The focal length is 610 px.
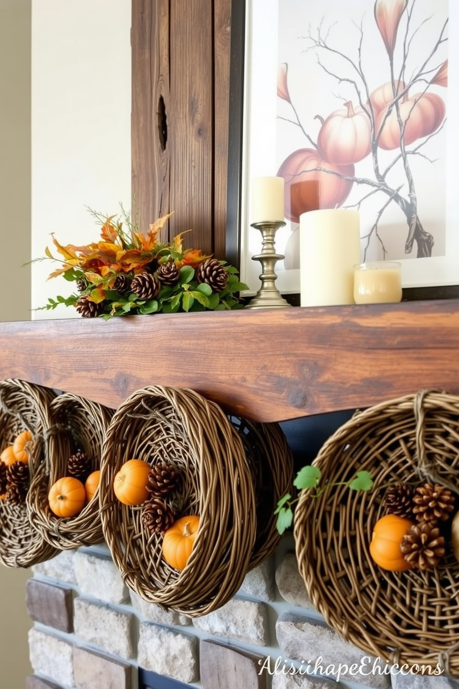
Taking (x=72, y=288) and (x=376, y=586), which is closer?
(x=376, y=586)

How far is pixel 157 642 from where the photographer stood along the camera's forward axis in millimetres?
1170

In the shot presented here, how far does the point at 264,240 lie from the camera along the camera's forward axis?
3.15 feet

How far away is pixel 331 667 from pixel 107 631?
1.76 ft

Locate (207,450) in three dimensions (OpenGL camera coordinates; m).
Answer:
(-0.03, -0.14, -0.82)

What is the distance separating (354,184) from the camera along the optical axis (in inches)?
35.7

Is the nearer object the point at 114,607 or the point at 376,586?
the point at 376,586

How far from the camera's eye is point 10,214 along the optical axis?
2.27 meters

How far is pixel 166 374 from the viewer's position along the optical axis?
3.08ft

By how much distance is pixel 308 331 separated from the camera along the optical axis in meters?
0.77

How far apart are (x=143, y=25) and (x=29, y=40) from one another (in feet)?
4.36

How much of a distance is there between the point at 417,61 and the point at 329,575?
70 centimetres

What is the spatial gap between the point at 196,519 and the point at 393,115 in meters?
0.64

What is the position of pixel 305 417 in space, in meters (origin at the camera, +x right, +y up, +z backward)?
(0.11, -0.10, -0.87)

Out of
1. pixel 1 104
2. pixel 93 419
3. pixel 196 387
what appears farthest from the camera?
pixel 1 104

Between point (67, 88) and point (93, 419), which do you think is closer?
point (93, 419)

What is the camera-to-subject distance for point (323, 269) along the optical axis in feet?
2.78

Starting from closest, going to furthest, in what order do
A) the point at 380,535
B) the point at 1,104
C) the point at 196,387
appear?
the point at 380,535 → the point at 196,387 → the point at 1,104

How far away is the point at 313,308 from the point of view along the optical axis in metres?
0.77

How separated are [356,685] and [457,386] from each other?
1.73ft

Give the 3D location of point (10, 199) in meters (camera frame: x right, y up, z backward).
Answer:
(-0.81, 0.54, -2.27)

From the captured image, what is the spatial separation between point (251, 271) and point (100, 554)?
2.26ft

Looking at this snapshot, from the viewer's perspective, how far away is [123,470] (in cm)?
92
